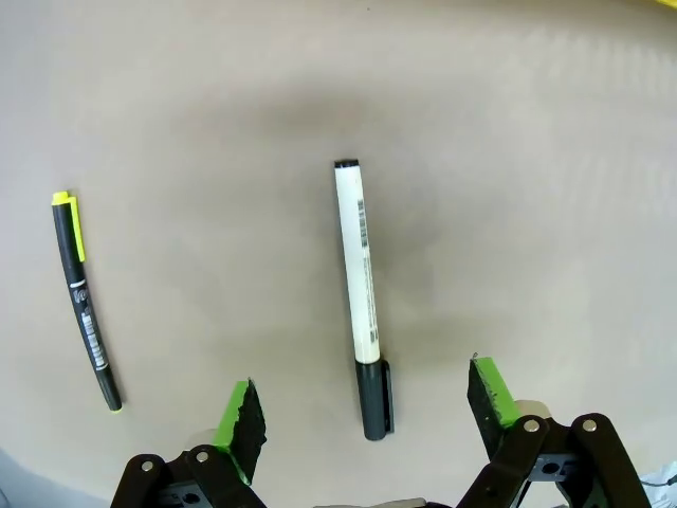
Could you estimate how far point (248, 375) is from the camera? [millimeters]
187

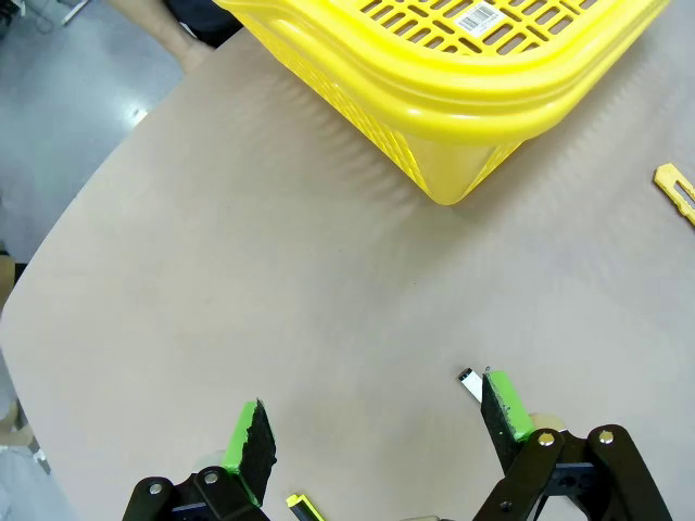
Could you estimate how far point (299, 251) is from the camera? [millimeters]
262

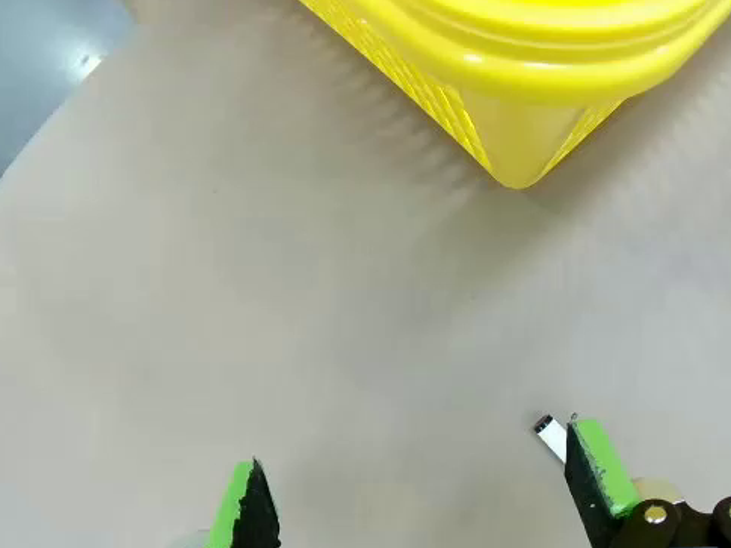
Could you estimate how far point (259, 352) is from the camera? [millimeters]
262

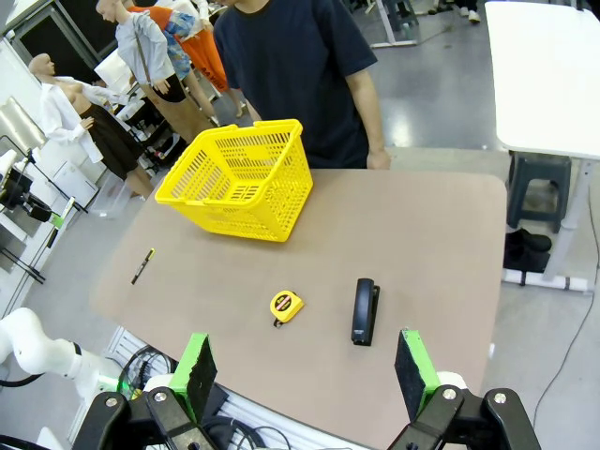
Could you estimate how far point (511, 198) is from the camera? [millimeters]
1403

